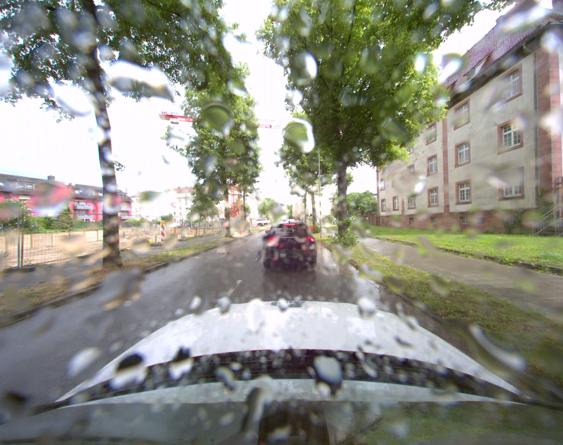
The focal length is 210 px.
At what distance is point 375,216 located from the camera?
117 feet

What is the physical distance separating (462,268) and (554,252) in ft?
10.1

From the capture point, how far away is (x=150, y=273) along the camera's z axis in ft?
23.1

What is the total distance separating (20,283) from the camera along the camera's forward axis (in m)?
5.55

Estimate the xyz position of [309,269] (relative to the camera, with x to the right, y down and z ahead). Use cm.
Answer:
(74, 144, 640)

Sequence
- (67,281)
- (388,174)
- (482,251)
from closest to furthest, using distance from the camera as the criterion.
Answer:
(67,281) < (482,251) < (388,174)

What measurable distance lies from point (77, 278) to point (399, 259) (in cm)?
978

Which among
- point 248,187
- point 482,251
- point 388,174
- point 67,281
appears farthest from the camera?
point 388,174

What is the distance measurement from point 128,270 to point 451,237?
582 inches

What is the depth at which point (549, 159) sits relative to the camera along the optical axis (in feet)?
40.0

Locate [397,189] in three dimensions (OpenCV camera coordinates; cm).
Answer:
(1540, -427, 2898)

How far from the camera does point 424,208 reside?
23453 mm

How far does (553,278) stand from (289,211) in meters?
37.3

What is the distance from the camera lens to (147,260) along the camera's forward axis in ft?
27.3

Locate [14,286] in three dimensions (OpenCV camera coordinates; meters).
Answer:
(-6.86, 1.63, 5.33)

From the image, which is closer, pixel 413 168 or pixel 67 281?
pixel 67 281

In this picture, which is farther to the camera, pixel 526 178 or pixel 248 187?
pixel 248 187

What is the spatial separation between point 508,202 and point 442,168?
713 centimetres

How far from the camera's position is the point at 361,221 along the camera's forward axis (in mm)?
44209

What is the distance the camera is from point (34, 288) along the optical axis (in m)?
4.94

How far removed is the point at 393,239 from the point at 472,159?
1156cm

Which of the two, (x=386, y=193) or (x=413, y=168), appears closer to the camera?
(x=413, y=168)

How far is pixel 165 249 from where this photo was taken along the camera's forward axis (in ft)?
39.8
